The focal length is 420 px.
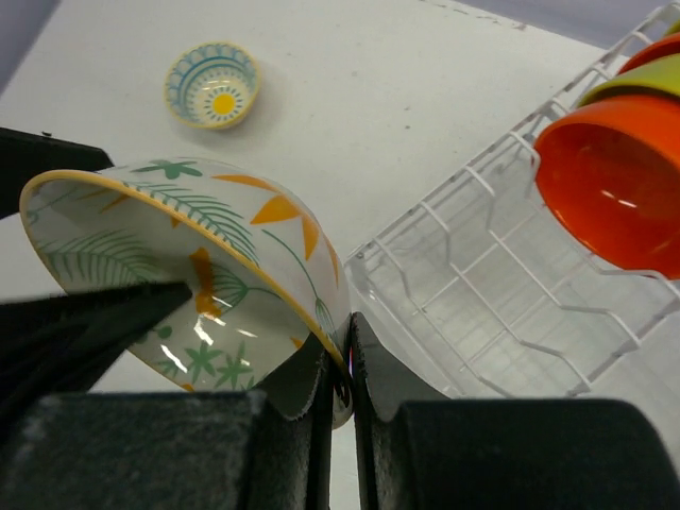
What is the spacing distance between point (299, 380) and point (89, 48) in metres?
0.726

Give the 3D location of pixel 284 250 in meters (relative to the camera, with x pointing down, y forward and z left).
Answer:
(-0.003, 0.112, 0.017)

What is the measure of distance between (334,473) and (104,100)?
0.588 metres

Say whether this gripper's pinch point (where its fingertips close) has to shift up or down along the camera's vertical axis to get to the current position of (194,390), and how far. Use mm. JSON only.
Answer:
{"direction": "down", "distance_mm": 40}

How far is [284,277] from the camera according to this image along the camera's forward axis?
0.343 ft

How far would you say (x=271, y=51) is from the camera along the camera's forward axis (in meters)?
0.587

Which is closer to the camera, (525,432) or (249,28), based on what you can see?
(525,432)

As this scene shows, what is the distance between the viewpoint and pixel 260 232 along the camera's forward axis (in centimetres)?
10.8

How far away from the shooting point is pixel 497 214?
0.520 metres

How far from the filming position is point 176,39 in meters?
0.601

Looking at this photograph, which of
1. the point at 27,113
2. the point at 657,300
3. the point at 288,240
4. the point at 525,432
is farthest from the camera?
the point at 27,113

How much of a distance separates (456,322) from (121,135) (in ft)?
1.689

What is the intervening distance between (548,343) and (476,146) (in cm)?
26.1

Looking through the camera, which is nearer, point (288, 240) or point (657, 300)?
point (288, 240)

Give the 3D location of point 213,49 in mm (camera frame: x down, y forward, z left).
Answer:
(-272, 532, 174)

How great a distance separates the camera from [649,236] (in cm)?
24.6

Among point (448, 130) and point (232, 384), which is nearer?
point (232, 384)

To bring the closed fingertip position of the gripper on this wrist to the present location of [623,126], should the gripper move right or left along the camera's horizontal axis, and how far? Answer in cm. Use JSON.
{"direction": "right", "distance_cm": 13.1}

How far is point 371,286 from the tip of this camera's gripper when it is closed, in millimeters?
362

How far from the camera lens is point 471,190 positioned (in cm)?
52.8

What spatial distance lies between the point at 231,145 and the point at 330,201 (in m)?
0.159

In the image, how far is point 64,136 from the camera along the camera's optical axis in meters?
0.583

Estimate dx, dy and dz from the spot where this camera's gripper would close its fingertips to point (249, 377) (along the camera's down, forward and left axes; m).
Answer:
(0.031, 0.028, 0.041)

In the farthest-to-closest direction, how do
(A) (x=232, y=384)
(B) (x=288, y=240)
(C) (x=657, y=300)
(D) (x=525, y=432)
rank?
1. (C) (x=657, y=300)
2. (A) (x=232, y=384)
3. (B) (x=288, y=240)
4. (D) (x=525, y=432)

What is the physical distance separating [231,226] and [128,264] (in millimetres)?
88

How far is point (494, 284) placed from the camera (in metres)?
0.502

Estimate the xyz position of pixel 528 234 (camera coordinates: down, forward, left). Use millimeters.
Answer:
(-34, 512, -221)
